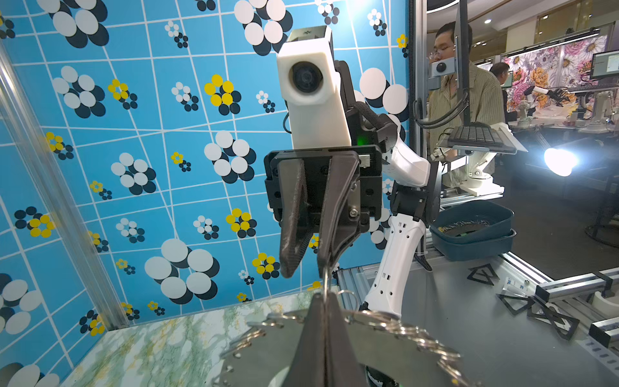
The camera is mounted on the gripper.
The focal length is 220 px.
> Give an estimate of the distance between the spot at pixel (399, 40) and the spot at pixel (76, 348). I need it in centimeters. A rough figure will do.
118
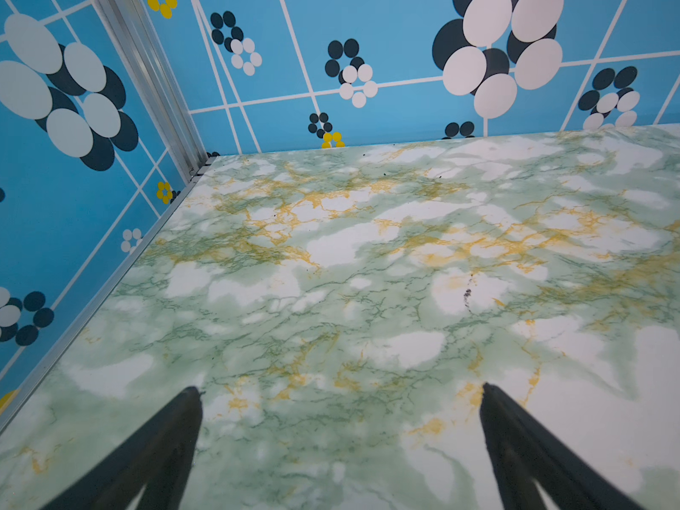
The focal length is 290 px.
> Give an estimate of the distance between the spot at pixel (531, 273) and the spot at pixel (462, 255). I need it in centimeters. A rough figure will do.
5
